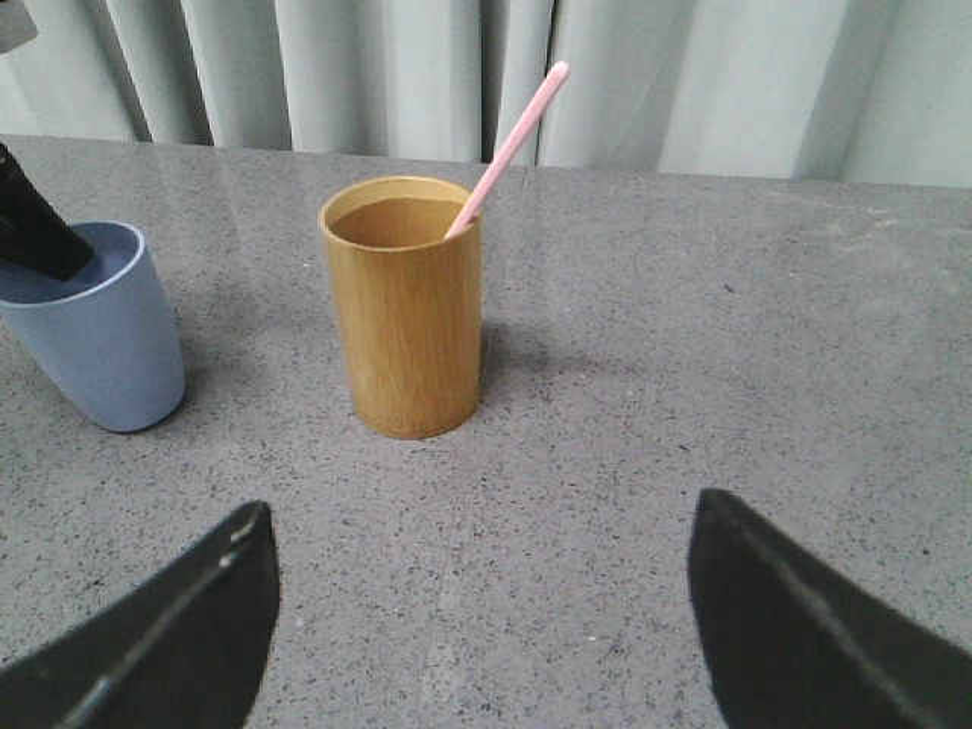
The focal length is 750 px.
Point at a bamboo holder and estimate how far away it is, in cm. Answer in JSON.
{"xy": [406, 287], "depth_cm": 36.0}
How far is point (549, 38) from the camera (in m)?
0.659
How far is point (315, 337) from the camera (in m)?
0.510
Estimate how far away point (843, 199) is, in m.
0.664
